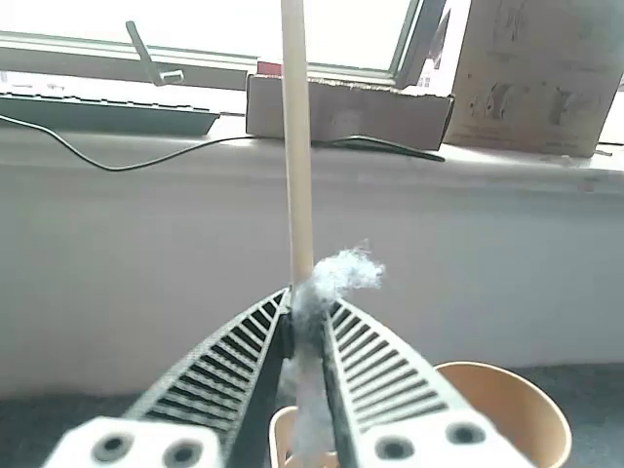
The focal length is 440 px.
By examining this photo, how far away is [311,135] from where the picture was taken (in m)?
0.403

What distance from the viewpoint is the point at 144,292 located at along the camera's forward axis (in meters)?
0.445

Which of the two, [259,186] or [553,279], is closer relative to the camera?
[259,186]

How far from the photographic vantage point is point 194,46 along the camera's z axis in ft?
2.341

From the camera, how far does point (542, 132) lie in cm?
48.1

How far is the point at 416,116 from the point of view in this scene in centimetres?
39.8

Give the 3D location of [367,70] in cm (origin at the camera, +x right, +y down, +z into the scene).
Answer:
(9.5, -27.9, 75.2)

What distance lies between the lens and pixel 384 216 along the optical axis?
46.9cm

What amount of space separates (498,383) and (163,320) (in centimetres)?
33.5

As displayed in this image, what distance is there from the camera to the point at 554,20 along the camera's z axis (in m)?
0.440

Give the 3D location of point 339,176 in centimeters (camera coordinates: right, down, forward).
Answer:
(2.7, -5.5, 42.5)

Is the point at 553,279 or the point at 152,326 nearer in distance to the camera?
the point at 152,326

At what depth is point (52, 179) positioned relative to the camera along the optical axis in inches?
15.22

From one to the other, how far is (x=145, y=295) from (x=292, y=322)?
35.8 centimetres

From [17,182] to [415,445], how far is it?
0.419 m

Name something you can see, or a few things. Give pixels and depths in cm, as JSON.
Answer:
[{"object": "white wall", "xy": [147, 264], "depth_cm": 43.6}, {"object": "keyboard", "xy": [108, 111], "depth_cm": 36.4}]

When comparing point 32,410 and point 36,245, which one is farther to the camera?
point 32,410

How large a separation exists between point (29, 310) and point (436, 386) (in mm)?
452
